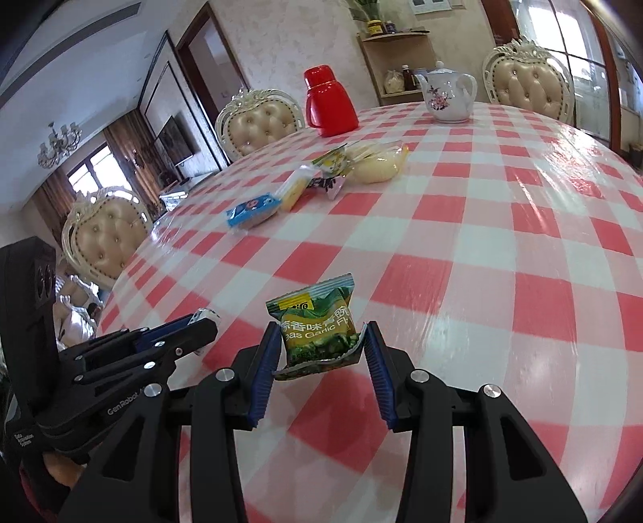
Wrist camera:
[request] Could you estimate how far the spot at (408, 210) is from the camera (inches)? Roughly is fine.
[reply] 10 inches.
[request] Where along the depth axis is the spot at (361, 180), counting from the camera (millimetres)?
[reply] Estimated at 344 millimetres.
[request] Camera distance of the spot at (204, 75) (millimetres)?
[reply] About 1894 millimetres.
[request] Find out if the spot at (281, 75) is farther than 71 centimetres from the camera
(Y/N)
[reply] Y.
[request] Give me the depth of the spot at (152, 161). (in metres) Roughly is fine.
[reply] Roughly 3.84 metres from the viewpoint.
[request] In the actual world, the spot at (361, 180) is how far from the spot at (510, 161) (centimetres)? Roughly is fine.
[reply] Roughly 25 centimetres in a straight line.
